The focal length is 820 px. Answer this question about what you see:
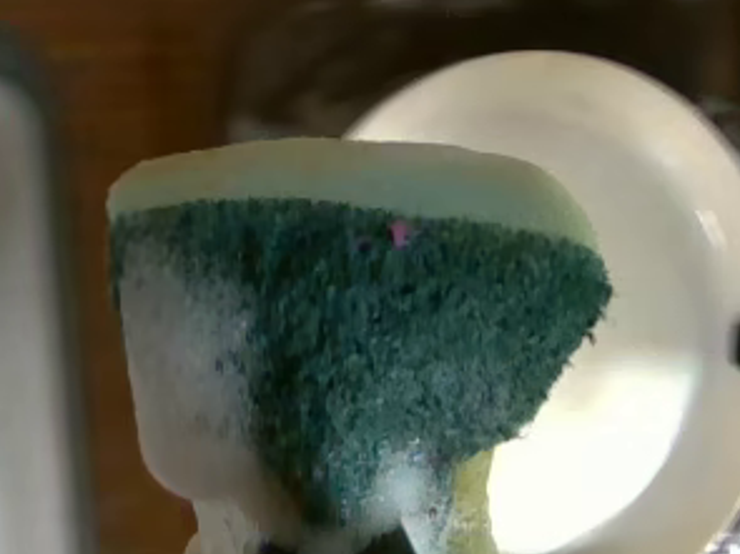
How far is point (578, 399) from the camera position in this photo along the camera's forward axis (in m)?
0.29

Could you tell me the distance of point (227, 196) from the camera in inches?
3.16

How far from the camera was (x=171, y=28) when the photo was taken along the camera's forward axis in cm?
24.6

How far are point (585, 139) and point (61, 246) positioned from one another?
0.582 feet

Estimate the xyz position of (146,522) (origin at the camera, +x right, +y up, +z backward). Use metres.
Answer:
(-0.068, -0.075, -0.246)

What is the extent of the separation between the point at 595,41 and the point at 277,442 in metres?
0.24

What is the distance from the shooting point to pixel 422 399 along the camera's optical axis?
0.08m

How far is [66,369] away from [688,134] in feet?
0.72

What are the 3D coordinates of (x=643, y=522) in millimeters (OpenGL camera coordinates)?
(98, -88, -297)

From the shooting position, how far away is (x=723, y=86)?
303mm

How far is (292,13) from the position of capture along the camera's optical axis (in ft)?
0.83

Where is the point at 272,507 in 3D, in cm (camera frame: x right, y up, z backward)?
(-1.0, -2.3, -8.3)

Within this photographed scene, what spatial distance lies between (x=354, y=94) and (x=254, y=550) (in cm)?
19.7

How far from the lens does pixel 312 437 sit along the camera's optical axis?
0.08 m

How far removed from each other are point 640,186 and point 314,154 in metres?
0.23

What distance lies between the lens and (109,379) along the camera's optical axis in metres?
0.24

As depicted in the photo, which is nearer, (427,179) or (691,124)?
(427,179)

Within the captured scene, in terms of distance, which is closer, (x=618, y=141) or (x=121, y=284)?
(x=121, y=284)

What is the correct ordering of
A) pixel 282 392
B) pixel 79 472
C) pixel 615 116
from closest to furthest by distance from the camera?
pixel 282 392
pixel 79 472
pixel 615 116

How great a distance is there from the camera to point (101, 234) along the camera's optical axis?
24.0 cm

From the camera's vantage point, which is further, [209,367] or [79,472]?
[79,472]

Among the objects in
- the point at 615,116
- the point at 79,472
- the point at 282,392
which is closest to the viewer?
the point at 282,392

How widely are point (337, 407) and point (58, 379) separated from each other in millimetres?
178
